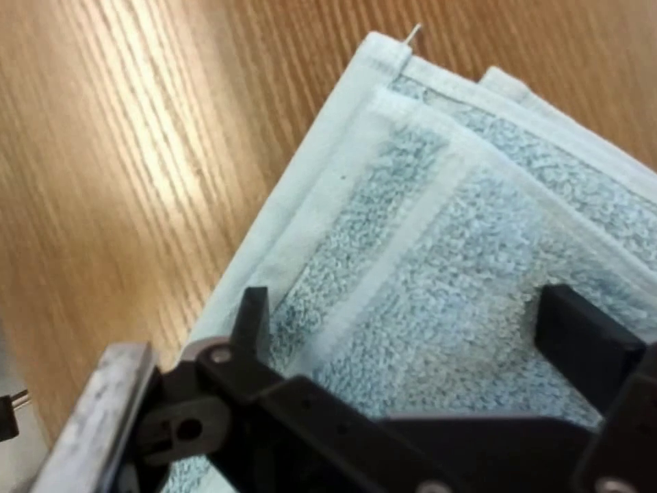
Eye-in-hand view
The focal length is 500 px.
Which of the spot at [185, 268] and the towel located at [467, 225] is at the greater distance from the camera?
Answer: the spot at [185, 268]
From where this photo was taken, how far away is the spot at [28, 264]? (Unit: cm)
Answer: ~18.6 centimetres
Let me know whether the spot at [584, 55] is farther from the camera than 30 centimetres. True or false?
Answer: false
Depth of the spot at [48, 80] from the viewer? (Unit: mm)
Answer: ~181 millimetres
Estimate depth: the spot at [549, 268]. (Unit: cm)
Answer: ~15.7 centimetres
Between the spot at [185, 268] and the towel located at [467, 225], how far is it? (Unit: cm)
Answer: ~9.9 centimetres
